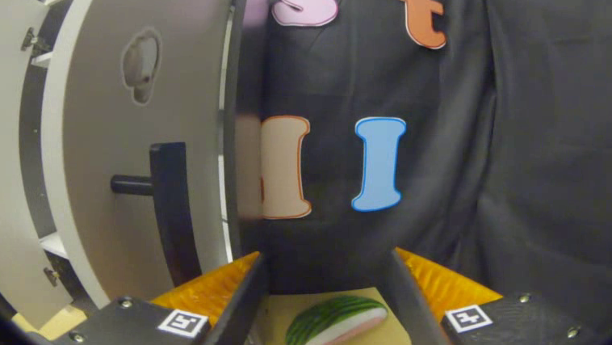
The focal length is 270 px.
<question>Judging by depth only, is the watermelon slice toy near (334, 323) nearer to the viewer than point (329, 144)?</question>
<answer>yes</answer>
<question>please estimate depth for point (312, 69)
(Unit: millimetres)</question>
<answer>648 millimetres</answer>
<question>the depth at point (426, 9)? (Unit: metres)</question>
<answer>0.642 metres</answer>
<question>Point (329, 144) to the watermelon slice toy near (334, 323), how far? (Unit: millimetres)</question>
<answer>541 millimetres</answer>
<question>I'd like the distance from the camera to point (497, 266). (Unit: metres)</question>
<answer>0.673 metres</answer>
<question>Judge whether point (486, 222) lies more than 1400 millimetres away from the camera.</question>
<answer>no</answer>
